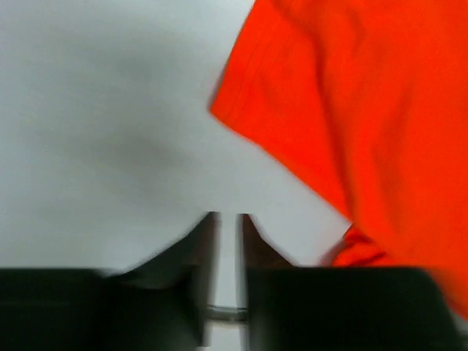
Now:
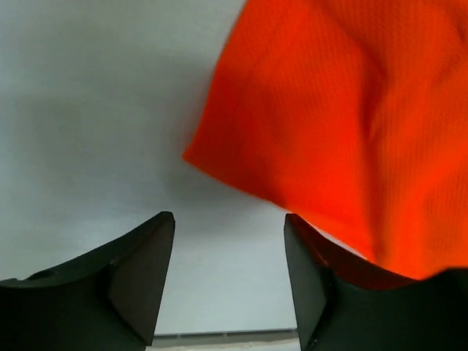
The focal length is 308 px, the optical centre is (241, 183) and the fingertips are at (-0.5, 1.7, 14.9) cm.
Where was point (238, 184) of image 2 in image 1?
[244, 131]
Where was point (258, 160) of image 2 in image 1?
[256, 119]
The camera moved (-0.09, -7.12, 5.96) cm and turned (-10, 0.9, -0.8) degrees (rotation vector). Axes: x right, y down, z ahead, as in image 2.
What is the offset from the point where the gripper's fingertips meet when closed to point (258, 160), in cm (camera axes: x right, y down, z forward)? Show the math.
Match in image 1: (256, 119)
Lens distortion: small
Without the rotation = (256, 119) rotated by (10, -0.9, 0.8) degrees = (253, 60)
Shift in y = 60 - 160 = -100 px
Pixels from centre = 60 - 183 = -123 px
Depth = (focal length · move down - pixels from centre · move ahead) / shift = (308 · (-7.12) - (-123) · 5.96) / (-100) = (-2192.96 - (-733.08)) / (-100) = -1459.88 / (-100) = 14.6 cm
Right of the camera = (x - centre x) · depth / focal length = (258 - 241) · 14.6 / 308 = 0.8 cm
Down from the camera = (y - centre y) · depth / focal length = (160 - 183) · 14.6 / 308 = -1.1 cm
From the fingertips = (right, down, depth) - fingertips = (0.8, -1.1, 14.6) - (-0.5, 1.7, 14.9) = (1.3, -2.8, -0.3) cm
Between the fingers? no
